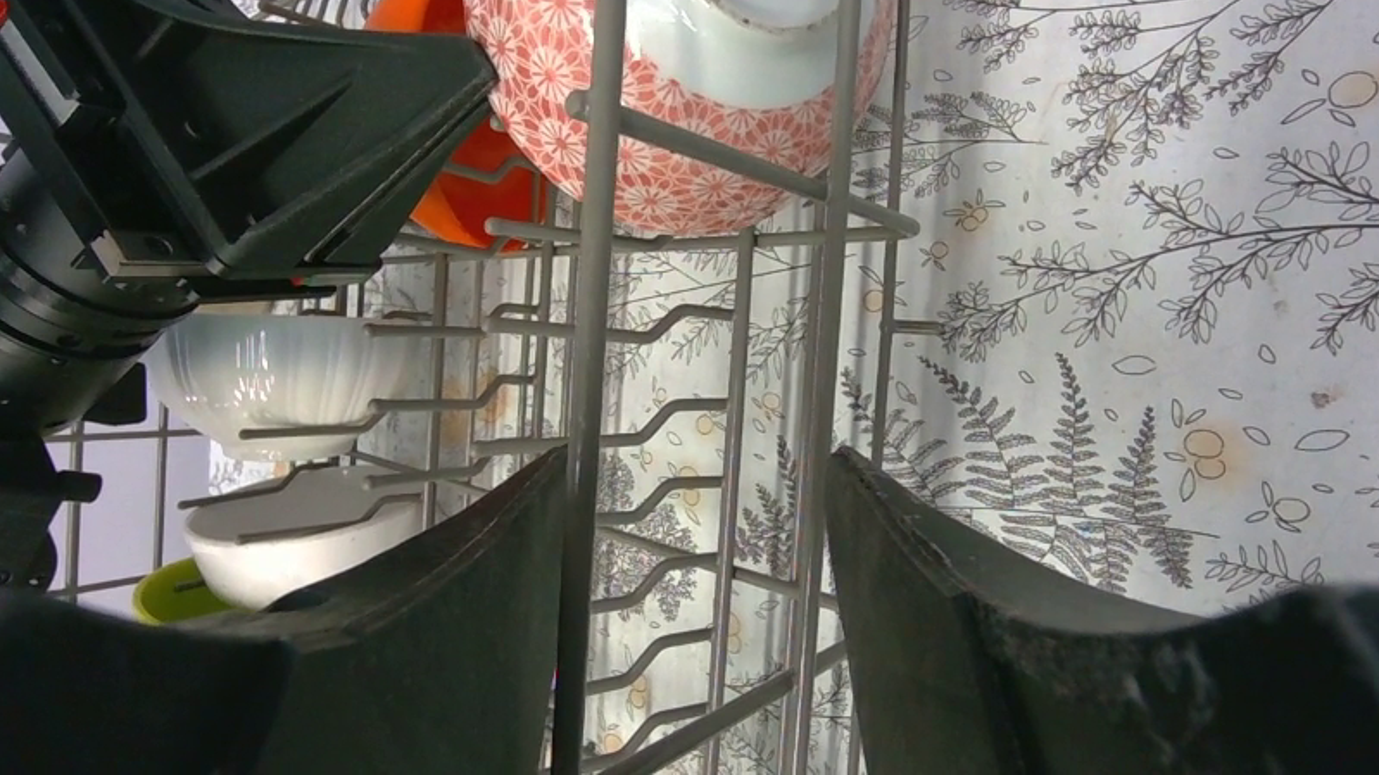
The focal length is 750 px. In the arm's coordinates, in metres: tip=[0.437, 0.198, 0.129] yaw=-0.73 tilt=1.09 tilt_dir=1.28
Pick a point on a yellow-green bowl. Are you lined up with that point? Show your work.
Yellow-green bowl: pixel (176, 598)
Where the gripper would land if lowered straight down: (942, 439)
Gap right in the image ~ -0.304 m
Gap up in the image ~ -0.072 m
Image right, in the arm's axes = (cos(yaw), sin(yaw)) = (cos(-0.73), sin(-0.73)) = (0.745, -0.667)
Image up, in the arm's axes = (-sin(yaw), cos(yaw)) = (0.667, 0.745)
Move = gap right * image right + gap up * image up = -0.304 * (0.745, -0.667) + (-0.072) * (0.667, 0.745) = (-0.275, 0.149) m
Goal = tip + move = (0.437, 0.198) + (-0.275, 0.149) = (0.162, 0.347) m
Distance to move = sqrt((-0.275)**2 + 0.149**2) = 0.313 m
Lined up (within 0.02 m)? 0.313 >= 0.02, so no
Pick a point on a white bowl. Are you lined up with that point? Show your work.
White bowl: pixel (258, 568)
Where the gripper would land if lowered straight down: (942, 439)
Gap right in the image ~ -0.257 m
Gap up in the image ~ -0.055 m
Image right, in the arm's axes = (cos(yaw), sin(yaw)) = (cos(-0.73), sin(-0.73)) = (0.745, -0.667)
Image up, in the arm's axes = (-sin(yaw), cos(yaw)) = (0.667, 0.745)
Move = gap right * image right + gap up * image up = -0.257 * (0.745, -0.667) + (-0.055) * (0.667, 0.745) = (-0.228, 0.130) m
Goal = tip + move = (0.437, 0.198) + (-0.228, 0.130) = (0.209, 0.328) m
Distance to move = sqrt((-0.228)**2 + 0.130**2) = 0.262 m
Lined up (within 0.02 m)? 0.262 >= 0.02, so no
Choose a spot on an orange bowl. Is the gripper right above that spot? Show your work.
Orange bowl: pixel (420, 7)
Where the gripper would land if lowered straight down: (942, 439)
Gap right in the image ~ -0.125 m
Gap up in the image ~ 0.143 m
Image right, in the arm's axes = (cos(yaw), sin(yaw)) = (cos(-0.73), sin(-0.73)) = (0.745, -0.667)
Image up, in the arm's axes = (-sin(yaw), cos(yaw)) = (0.667, 0.745)
Move = gap right * image right + gap up * image up = -0.125 * (0.745, -0.667) + 0.143 * (0.667, 0.745) = (0.002, 0.190) m
Goal = tip + move = (0.437, 0.198) + (0.002, 0.190) = (0.439, 0.388) m
Distance to move = sqrt(0.002**2 + 0.190**2) = 0.190 m
Lined up (within 0.02 m)? 0.190 >= 0.02, so no
